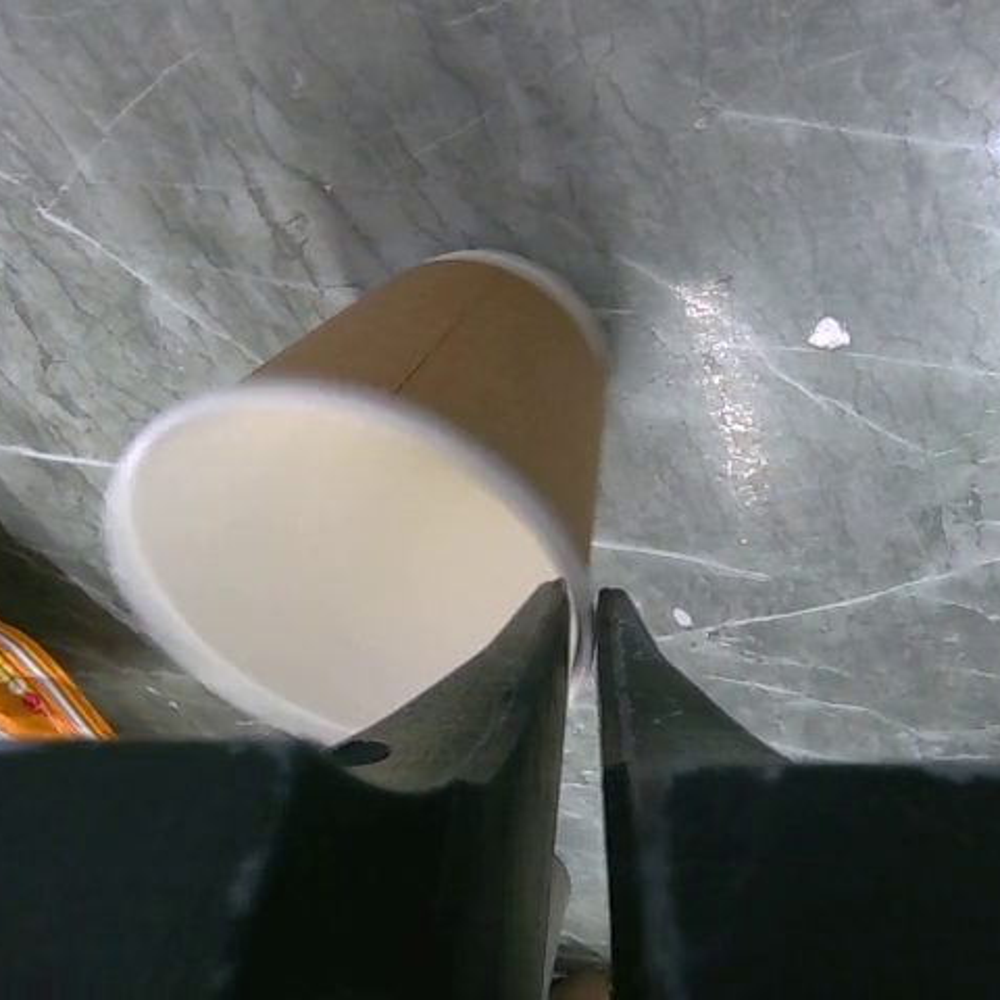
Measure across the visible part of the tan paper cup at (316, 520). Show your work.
Actual size ≈ 9.6 cm
Opposite edges: (116, 582), (598, 435)
Size in the image = √((598 − 116)² + (582 − 435)²) = 504 px
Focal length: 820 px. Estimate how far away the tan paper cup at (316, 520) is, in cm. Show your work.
Depth = focal length × actual size ÷ size in the image = 820 × 9.6 ÷ 504 = 15.6 cm
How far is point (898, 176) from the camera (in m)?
0.178
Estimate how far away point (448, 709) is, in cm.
8.8
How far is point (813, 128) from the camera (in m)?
0.175
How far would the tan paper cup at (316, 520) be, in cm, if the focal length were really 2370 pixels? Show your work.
Depth = focal length × actual size ÷ size in the image = 2370 × 9.6 ÷ 504 = 45.1 cm
